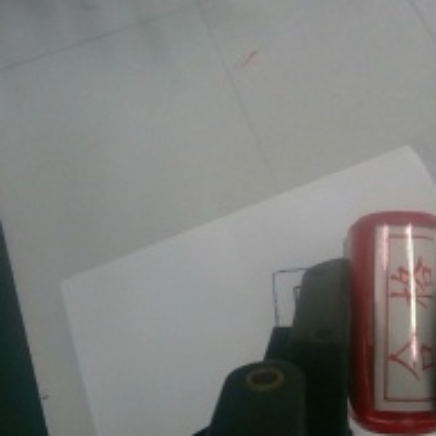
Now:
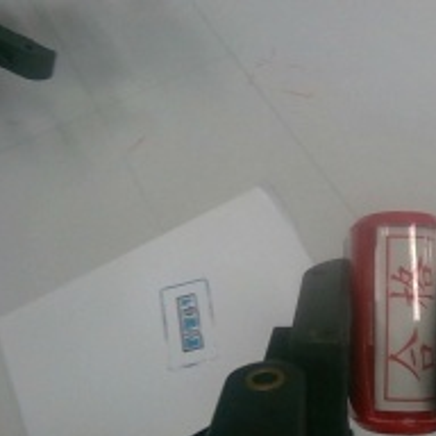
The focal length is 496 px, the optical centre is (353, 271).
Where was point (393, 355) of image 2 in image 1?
moved
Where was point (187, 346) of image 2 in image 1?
hidden
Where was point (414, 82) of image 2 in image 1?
out of view
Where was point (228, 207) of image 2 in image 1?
[364, 168]
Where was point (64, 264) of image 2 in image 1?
[148, 217]
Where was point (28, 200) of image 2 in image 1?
[103, 120]
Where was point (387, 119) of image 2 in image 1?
out of view
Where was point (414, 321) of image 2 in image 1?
moved
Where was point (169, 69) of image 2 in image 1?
out of view
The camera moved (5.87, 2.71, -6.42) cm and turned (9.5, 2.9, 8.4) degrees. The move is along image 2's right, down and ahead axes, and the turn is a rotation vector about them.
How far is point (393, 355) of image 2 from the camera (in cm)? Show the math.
Same point in image 1: it moved, so can't triangulate
Estimated depth ≈ 9.4 cm
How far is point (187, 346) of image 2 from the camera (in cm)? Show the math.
Same point in image 1: hidden, so can't triangulate
Estimated depth ≈ 23.2 cm
